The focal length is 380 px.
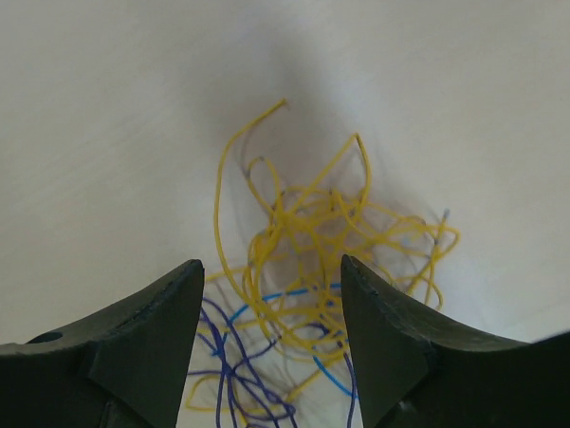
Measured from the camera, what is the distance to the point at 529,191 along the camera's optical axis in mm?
174

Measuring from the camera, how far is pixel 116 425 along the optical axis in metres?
0.072

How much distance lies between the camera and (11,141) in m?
0.222

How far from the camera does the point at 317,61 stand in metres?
0.188

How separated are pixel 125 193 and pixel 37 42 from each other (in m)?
0.103

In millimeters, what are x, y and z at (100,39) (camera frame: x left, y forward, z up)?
(104, 209, 98)

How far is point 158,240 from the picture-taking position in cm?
20.9

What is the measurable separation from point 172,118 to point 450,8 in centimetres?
14.9

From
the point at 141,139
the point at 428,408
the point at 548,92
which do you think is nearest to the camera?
the point at 428,408

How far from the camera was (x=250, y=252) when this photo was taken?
199 millimetres

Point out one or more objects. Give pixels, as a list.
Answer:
- light blue wire (274, 296)

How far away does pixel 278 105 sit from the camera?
7.59 inches

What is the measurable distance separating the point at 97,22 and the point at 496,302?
25.8 cm

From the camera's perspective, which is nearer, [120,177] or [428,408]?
[428,408]

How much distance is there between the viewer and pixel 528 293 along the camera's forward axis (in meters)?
0.176

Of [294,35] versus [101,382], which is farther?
[294,35]

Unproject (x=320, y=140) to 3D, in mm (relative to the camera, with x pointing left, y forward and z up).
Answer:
(-18, 190, 37)

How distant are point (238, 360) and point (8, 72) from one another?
0.216m
